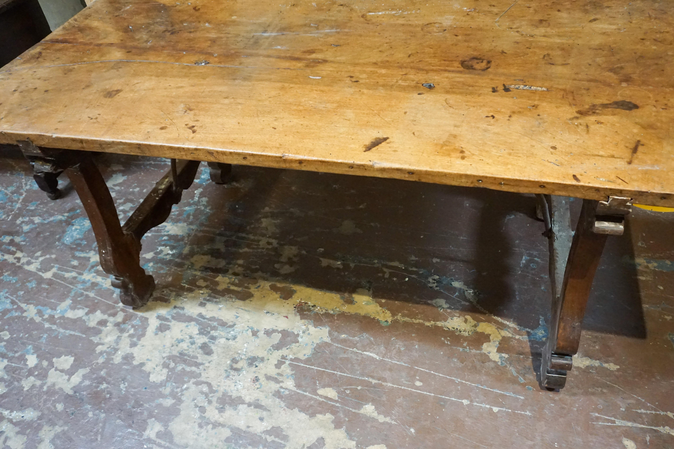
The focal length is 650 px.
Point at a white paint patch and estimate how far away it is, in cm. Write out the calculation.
Position in the image: (525, 87)
Endpoints: (505, 85), (547, 89)
Size in pixels = √((547 − 505)² + (89 − 85)²) = 42 px
Real size ≈ 10.1 cm
Depth = focal length × real size / size in pixels = 650 × 10.1 / 42 = 156.3 cm
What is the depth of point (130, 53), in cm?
174.8
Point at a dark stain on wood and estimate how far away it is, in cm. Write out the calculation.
Position in the image: (607, 106)
Endpoints: (575, 112), (637, 105)
Size in pixels = √((637 − 575)² + (112 − 105)²) = 62 px
Real size ≈ 14.2 cm
Depth = focal length × real size / size in pixels = 650 × 14.2 / 62 = 148.9 cm
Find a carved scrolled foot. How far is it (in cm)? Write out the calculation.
Position in the image: (134, 289)
Endpoints: (112, 286), (153, 291)
Size in pixels = √((153 − 112)² + (291 − 286)²) = 41 px
Real size ≈ 12.6 cm
Depth = focal length × real size / size in pixels = 650 × 12.6 / 41 = 199.8 cm
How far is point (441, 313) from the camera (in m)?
1.98
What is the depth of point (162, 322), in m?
1.99
